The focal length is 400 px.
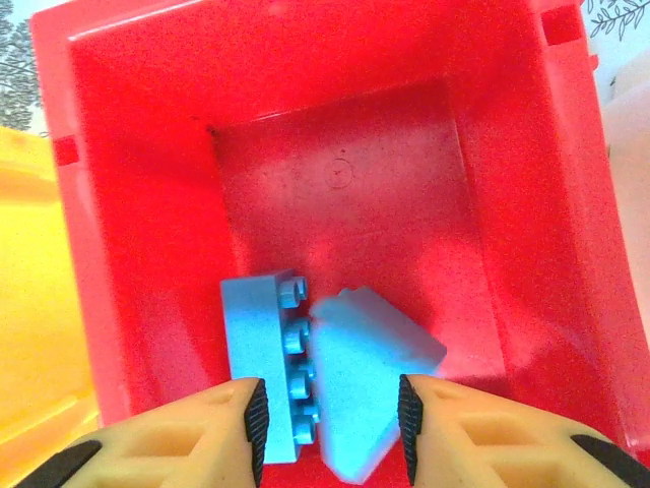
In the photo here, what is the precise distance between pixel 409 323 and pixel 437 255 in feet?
0.096

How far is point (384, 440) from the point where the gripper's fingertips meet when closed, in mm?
51

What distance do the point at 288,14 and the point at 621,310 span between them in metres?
0.101

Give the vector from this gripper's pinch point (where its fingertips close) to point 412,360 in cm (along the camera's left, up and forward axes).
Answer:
(-2.7, -0.3, 3.7)

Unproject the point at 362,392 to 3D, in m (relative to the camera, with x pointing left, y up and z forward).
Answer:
(-0.011, -0.049, 0.131)

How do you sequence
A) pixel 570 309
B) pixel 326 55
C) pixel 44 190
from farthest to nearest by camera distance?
1. pixel 44 190
2. pixel 326 55
3. pixel 570 309

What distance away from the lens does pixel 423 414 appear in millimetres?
74

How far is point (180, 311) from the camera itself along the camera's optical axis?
0.123 metres

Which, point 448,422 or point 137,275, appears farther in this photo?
point 137,275

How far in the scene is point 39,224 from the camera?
0.496 ft

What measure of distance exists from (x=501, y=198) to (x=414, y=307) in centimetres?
5.5

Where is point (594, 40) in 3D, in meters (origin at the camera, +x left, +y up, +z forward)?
(-0.101, 0.077, 0.149)

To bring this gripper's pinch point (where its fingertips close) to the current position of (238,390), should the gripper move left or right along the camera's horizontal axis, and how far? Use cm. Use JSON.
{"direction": "left", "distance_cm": 2.0}

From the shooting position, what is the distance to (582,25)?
7.9 centimetres

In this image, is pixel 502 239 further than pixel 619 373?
Yes

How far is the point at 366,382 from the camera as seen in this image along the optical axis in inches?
5.16

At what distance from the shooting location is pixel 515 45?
0.293 ft

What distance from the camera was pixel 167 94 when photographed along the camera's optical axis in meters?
0.125

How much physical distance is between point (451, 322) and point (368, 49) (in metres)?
0.103

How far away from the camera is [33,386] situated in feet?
0.465

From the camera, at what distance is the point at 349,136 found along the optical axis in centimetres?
15.8

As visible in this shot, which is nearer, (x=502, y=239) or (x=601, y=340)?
(x=601, y=340)

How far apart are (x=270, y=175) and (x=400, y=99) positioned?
0.196 feet

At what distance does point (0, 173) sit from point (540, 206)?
166 millimetres

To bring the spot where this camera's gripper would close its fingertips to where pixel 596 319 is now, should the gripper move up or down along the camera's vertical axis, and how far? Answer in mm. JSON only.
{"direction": "up", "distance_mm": 20}

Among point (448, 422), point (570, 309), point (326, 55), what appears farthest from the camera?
point (326, 55)

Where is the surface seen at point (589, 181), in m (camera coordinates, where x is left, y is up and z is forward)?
(-0.053, 0.013, 0.079)
